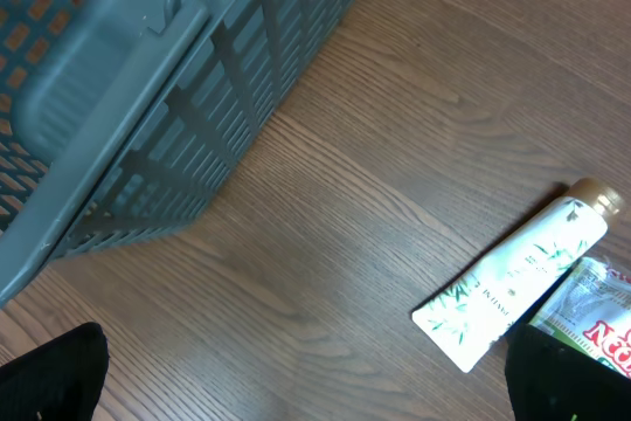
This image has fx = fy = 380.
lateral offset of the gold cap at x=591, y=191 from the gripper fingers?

right 10.6 inches

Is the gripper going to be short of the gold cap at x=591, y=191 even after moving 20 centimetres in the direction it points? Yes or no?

yes

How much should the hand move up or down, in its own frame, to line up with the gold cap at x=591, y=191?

down 2.5 inches

